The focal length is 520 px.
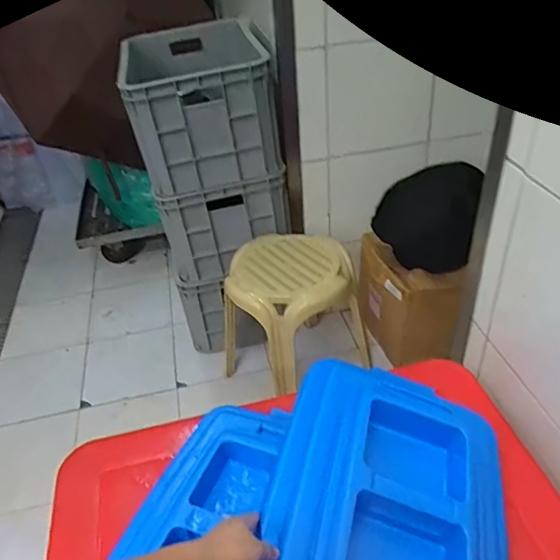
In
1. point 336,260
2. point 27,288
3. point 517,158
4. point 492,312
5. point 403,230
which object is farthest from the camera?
point 27,288

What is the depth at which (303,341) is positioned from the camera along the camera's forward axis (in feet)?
5.987

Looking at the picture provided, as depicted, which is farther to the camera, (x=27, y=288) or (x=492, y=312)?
(x=27, y=288)

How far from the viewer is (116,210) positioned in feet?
6.449

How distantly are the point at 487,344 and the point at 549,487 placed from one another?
0.248m

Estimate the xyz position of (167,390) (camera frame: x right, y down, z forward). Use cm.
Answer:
(-34.9, 34.5, 163.4)

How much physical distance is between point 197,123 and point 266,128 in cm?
17.9

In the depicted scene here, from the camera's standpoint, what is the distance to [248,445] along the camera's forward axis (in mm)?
724

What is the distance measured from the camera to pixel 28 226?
8.195ft

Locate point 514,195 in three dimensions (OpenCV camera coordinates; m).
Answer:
(0.322, -0.116, 0.720)

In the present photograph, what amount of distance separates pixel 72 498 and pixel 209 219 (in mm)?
819

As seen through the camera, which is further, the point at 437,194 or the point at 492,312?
the point at 437,194

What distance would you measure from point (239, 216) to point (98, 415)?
74.3cm

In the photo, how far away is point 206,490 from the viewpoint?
701 millimetres

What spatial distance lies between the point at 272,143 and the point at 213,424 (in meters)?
0.835

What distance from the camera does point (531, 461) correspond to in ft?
2.434

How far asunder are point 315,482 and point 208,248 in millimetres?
970

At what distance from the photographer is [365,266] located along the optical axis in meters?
1.647

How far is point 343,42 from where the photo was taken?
132.8cm

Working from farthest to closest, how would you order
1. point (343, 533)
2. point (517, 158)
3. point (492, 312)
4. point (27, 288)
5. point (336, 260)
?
point (27, 288) → point (336, 260) → point (492, 312) → point (517, 158) → point (343, 533)

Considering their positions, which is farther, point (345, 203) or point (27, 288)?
point (27, 288)

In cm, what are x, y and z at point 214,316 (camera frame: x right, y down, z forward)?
(-20.9, 11.6, 166.5)

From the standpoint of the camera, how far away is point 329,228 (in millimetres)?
1636
